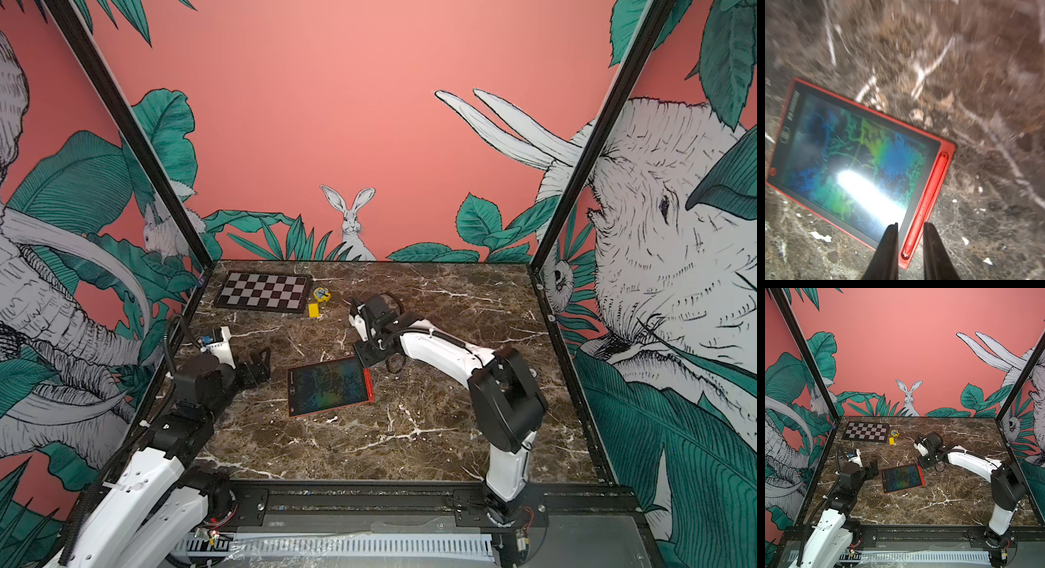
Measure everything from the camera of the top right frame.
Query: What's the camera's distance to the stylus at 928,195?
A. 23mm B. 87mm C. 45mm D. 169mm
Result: D
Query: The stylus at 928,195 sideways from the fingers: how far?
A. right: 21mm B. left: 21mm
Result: A
